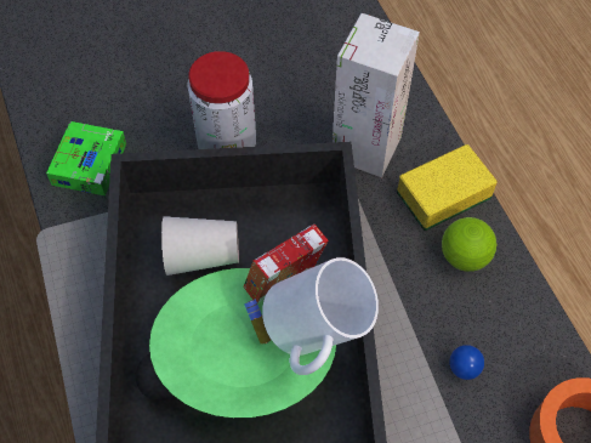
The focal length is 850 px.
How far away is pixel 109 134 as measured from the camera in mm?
1141

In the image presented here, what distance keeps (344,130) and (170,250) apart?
0.270 meters

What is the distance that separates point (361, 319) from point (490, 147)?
4.307 feet

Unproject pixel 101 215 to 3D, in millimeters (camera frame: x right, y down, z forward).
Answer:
(-251, -8, 1109)

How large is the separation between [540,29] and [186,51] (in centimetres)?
138.6

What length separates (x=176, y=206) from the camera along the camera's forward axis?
111.2cm

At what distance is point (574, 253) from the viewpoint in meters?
1.973

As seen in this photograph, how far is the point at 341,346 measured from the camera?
1011 mm

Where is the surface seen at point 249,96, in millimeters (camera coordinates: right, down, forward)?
(-57, -154, 1059)

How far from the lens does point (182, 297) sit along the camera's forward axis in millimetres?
1006

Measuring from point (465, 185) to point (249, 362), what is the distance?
36.2cm

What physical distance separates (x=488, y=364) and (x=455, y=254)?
0.447 ft

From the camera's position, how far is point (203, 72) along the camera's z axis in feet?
3.438

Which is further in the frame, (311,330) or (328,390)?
(328,390)

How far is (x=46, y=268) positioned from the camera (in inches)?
42.08

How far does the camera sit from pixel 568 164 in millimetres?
2101

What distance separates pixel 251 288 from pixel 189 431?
6.92 inches

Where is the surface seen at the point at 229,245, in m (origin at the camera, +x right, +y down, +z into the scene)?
(-0.078, 0.029, 1.017)

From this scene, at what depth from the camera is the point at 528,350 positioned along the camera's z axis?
1.012 meters
